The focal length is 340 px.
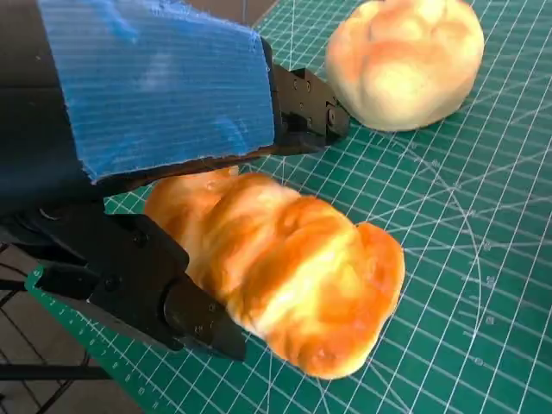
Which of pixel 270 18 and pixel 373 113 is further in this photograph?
pixel 270 18

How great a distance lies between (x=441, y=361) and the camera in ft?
0.42

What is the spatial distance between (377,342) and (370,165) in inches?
3.49

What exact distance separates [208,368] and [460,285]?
0.369 feet

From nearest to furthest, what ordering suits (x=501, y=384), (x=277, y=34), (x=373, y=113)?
1. (x=501, y=384)
2. (x=373, y=113)
3. (x=277, y=34)

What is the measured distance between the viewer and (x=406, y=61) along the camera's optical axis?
0.508 ft

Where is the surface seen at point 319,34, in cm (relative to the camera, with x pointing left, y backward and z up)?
(-3.2, -24.3, 12.6)

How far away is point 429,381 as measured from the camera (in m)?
0.12

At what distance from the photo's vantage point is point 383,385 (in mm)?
128

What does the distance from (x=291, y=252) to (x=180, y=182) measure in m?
0.06

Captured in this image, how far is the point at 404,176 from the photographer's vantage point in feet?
0.56

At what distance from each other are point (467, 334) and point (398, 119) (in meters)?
0.10

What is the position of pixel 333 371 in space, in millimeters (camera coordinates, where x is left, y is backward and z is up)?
(-20, -116, -56)

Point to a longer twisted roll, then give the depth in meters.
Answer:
(285, 267), 0.123 meters

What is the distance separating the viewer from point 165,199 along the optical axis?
0.473 feet

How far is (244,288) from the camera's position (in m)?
0.12

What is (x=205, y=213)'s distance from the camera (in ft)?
0.46

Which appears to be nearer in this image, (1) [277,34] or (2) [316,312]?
(2) [316,312]
